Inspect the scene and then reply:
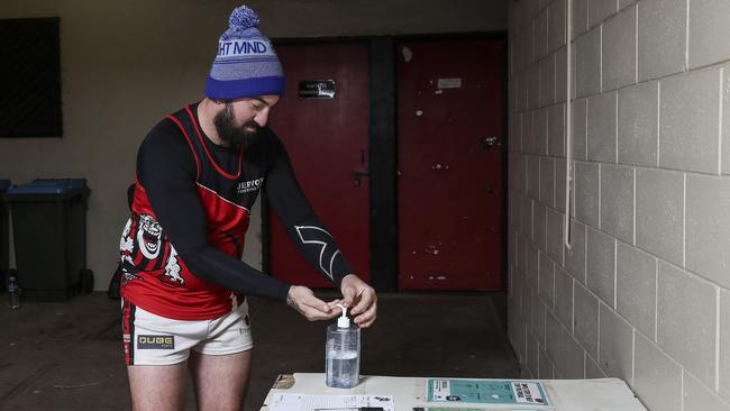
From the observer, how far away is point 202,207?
2051 millimetres

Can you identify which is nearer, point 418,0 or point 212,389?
point 212,389

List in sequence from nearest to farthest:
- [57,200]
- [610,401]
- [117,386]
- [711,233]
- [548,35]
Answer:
[711,233] → [610,401] → [548,35] → [117,386] → [57,200]

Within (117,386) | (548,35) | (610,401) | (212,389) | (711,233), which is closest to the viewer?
(711,233)

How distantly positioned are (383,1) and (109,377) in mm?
3359

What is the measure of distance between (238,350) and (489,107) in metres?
3.96

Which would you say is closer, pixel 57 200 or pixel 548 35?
pixel 548 35

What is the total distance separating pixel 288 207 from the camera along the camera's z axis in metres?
2.33

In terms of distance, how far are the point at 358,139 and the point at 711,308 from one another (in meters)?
4.57

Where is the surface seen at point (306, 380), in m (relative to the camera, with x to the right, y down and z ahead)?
(-0.14, 0.43, 1.88)

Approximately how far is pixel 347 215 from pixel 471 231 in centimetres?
98

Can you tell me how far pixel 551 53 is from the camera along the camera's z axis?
3129 millimetres

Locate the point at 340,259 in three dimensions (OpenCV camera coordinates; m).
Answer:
(-0.07, 0.16, 2.21)

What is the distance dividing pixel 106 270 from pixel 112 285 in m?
0.38

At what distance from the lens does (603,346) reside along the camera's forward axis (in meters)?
2.30

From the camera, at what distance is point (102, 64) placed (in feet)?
19.8

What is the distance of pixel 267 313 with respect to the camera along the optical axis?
5.50 meters

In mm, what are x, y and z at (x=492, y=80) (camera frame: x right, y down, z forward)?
(967, -950, 5824)

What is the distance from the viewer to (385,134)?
19.4 ft

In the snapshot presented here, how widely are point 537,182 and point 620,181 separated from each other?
1358mm

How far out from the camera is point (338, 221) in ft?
20.0

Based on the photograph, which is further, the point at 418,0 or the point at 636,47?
the point at 418,0

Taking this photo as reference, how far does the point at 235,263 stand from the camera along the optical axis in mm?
1982
